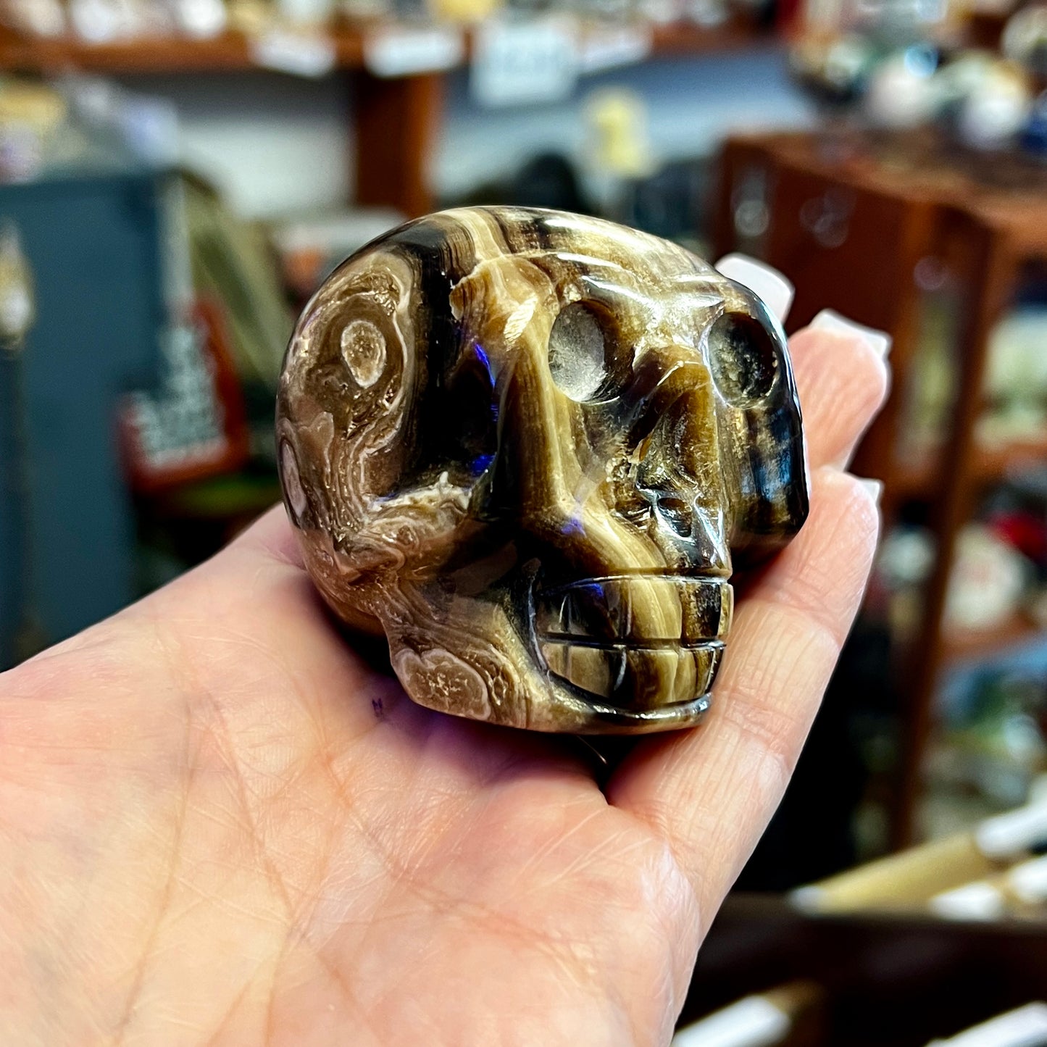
**Question:** what is distance of the carved stone skull @ (x=537, y=463) to the camera
(1) 119mm
(2) 408mm
(3) 220mm
**Answer:** (3)

